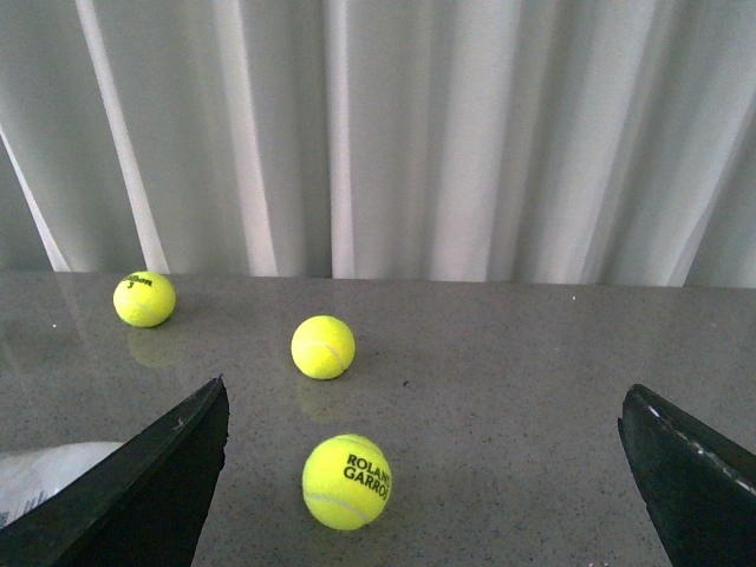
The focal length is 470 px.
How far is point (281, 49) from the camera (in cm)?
56.4
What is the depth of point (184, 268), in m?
0.72
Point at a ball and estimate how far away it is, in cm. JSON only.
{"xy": [347, 473], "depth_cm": 33.2}
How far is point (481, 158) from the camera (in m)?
0.63
